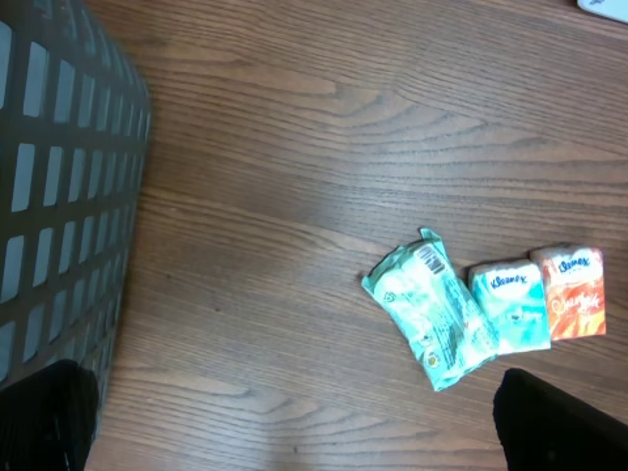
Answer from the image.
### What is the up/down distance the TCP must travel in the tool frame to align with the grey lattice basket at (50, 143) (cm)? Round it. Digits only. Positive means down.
-3

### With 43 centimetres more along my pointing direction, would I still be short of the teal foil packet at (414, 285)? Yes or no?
No

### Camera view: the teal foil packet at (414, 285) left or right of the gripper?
right

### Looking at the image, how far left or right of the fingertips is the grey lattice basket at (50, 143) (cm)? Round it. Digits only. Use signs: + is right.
-10

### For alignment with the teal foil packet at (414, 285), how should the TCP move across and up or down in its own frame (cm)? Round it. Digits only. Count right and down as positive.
10, 12

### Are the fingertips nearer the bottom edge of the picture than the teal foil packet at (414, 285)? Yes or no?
Yes

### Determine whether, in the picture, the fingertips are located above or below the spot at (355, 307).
Below

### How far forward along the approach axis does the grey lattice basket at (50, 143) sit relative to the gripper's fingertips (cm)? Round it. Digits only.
10

